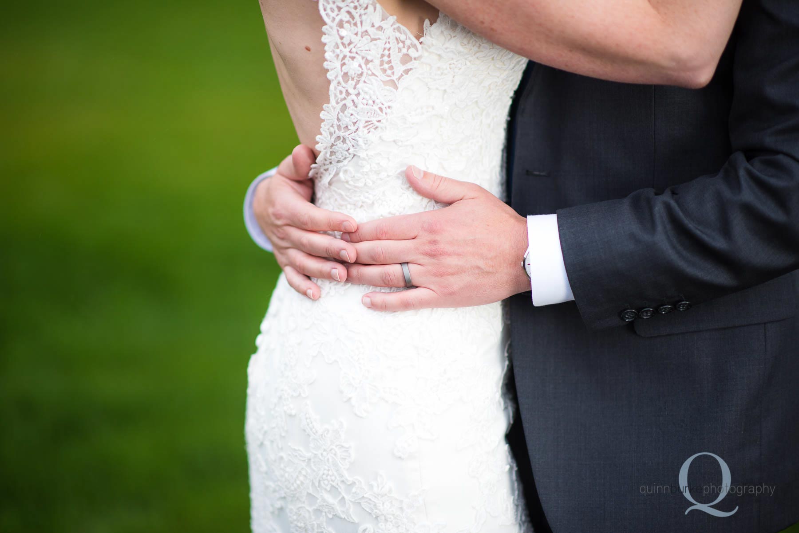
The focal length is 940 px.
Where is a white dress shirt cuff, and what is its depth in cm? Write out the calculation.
Pixel: (547, 262)
Edges: (540, 214), (552, 303)
Size in the image = √((552 − 540)² + (303 − 214)²) = 90 px
Physical size ≈ 8.8 cm
Distance from the camera = focal length × physical size / size in the image = 940 × 8.8 / 90 = 91.9 cm
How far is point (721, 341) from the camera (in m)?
0.963
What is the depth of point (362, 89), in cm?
88.7
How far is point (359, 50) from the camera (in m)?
0.872
